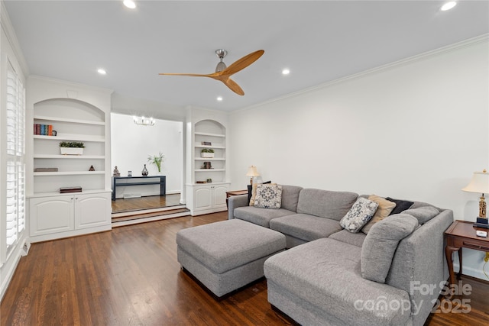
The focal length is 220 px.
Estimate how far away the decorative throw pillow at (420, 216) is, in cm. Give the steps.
Opposite edges: (401, 213), (434, 207)
Physical size ≈ 32.3 cm
Size in pixels = √((434 − 401)² + (213 − 207)²) = 34 px
Depth = focal length × physical size ÷ size in pixels = 220 × 32.3 ÷ 34 = 209.0 cm
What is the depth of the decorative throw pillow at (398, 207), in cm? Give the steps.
Opposite edges: (386, 198), (413, 203)
Physical size ≈ 33.1 cm
Size in pixels = √((413 − 386)² + (203 − 198)²) = 27 px
Depth = focal length × physical size ÷ size in pixels = 220 × 33.1 ÷ 27 = 269.7 cm
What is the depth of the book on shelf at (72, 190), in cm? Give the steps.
Opposite edges: (59, 190), (82, 189)
Physical size ≈ 41.2 cm
Size in pixels = √((82 − 59)² + (190 − 189)²) = 23 px
Depth = focal length × physical size ÷ size in pixels = 220 × 41.2 ÷ 23 = 394.1 cm
